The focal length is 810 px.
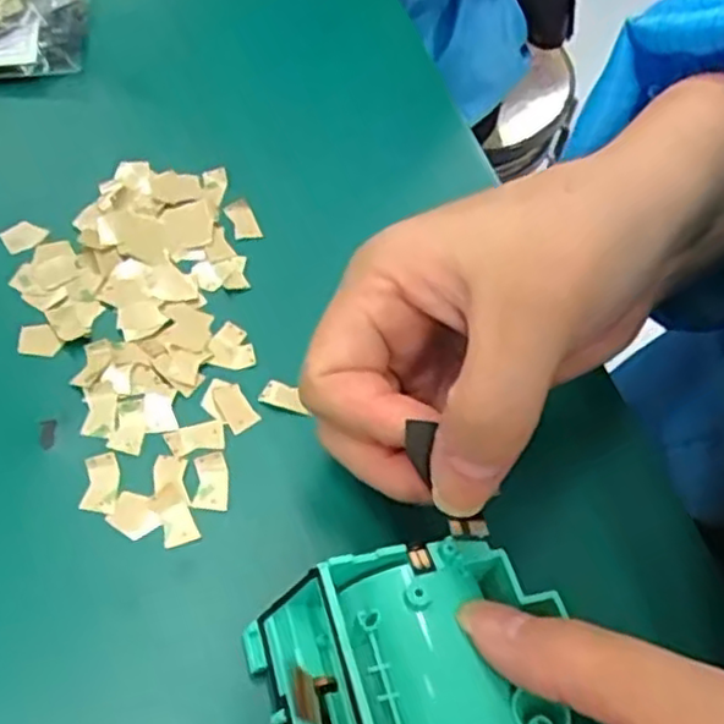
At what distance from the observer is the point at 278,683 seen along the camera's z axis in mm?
218

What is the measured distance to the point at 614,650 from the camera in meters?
0.19

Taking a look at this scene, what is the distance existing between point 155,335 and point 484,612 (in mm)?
156

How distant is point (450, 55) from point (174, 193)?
0.37 metres

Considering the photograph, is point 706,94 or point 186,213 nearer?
point 706,94

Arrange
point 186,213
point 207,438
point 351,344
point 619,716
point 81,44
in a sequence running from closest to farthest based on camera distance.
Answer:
point 619,716
point 351,344
point 207,438
point 186,213
point 81,44

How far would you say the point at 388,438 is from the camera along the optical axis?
22.9cm

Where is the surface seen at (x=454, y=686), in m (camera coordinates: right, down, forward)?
(0.023, 0.080, 0.200)

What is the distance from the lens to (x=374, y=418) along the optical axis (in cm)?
22.7

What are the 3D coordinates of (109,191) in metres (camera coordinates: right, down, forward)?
(-0.105, -0.071, 0.332)

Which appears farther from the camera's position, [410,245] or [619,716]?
[410,245]

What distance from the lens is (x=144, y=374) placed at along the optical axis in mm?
285

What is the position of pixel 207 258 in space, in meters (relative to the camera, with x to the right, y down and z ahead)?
(-0.063, -0.042, 0.325)

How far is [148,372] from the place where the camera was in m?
0.29

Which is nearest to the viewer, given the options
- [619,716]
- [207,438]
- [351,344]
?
[619,716]

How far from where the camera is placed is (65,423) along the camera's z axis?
0.882 ft

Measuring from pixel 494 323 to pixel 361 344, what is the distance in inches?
1.54

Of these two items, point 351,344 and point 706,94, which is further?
point 706,94

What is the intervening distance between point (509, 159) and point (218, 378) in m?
0.60

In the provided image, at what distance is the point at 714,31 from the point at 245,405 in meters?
0.20

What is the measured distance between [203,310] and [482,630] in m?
0.16

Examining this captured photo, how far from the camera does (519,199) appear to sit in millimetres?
234

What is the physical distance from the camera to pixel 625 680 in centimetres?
18.7
